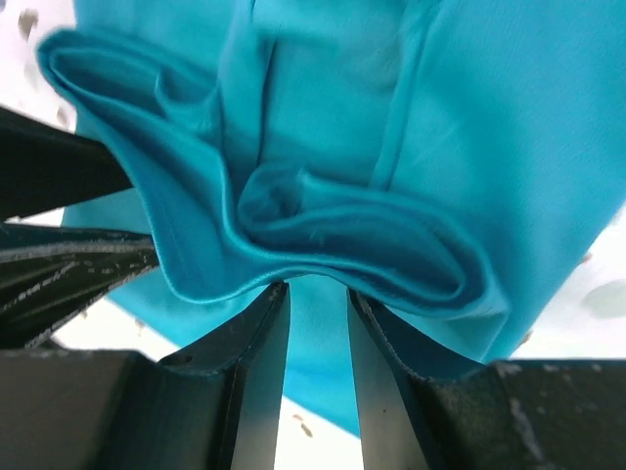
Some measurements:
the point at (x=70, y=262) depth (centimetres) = 13.8
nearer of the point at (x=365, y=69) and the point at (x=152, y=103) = point at (x=365, y=69)
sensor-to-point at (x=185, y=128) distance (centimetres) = 15.9
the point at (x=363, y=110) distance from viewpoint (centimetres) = 13.9
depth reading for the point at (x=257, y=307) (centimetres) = 11.0
